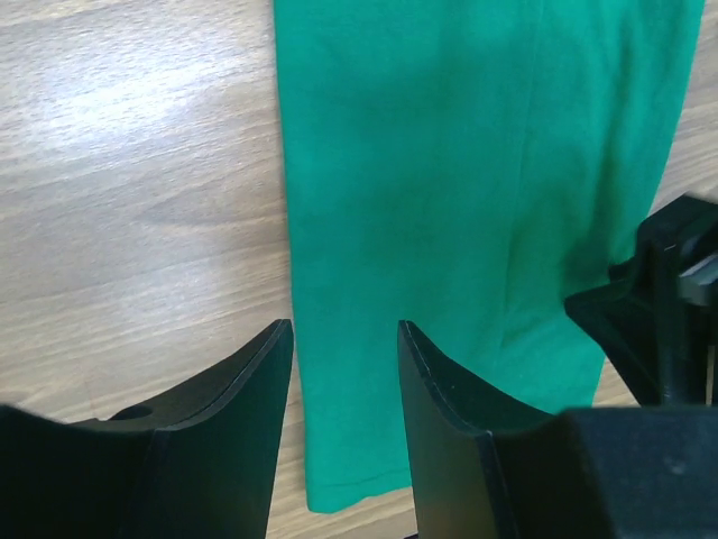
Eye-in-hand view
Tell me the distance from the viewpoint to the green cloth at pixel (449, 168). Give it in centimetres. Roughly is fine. The green cloth at pixel (449, 168) sits about 21 cm away.
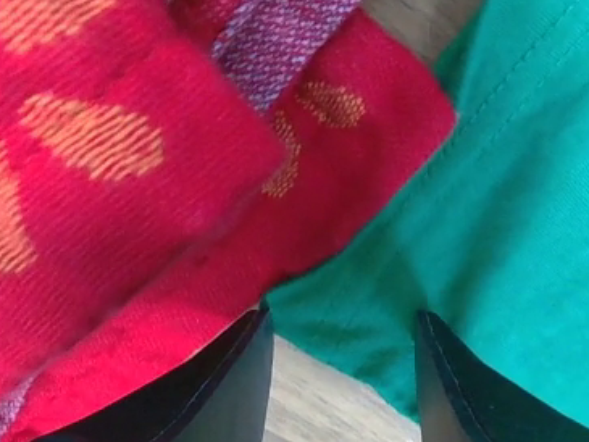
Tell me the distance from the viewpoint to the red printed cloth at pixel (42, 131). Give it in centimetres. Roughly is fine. The red printed cloth at pixel (42, 131) sits about 7 cm away.
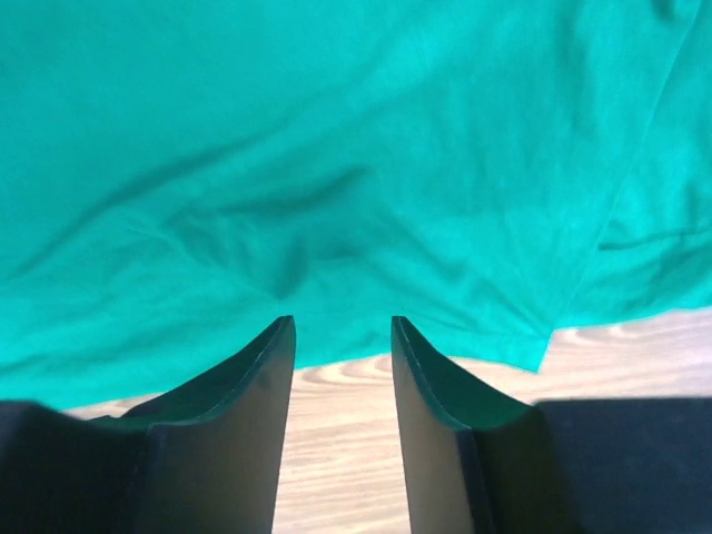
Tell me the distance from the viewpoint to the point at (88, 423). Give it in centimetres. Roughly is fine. The point at (88, 423) sits about 4 cm away.
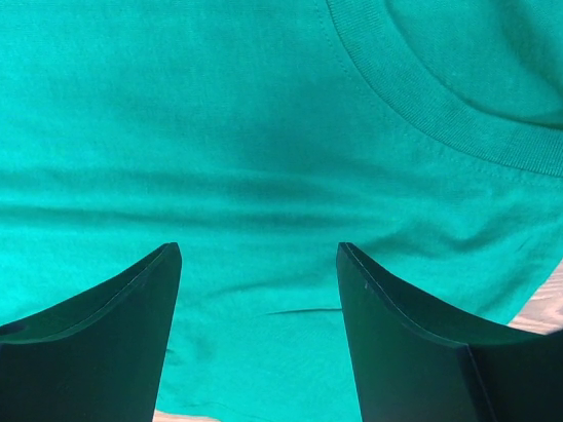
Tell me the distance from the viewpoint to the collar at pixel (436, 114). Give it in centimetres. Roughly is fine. The collar at pixel (436, 114) sits about 16 cm away.
